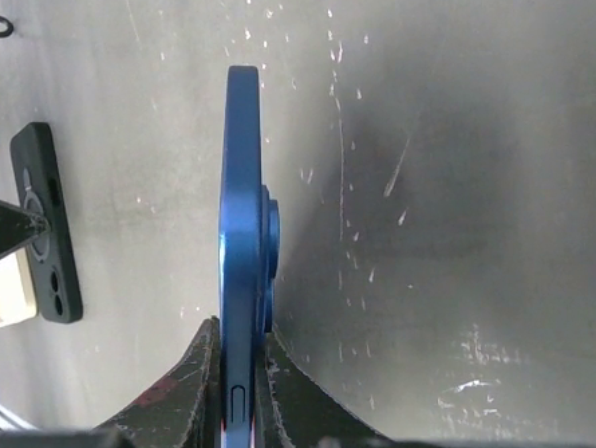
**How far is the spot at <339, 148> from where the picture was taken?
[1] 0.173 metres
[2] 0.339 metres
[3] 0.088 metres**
1

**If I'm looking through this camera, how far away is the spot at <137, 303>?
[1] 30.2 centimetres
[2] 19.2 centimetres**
1

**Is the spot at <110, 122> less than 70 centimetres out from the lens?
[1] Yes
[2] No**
1

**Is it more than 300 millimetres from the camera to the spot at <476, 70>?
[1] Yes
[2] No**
2

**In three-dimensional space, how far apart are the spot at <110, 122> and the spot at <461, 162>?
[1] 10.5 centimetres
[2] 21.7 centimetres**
2

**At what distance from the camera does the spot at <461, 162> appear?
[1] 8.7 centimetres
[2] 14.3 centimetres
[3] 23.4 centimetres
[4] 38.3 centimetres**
2

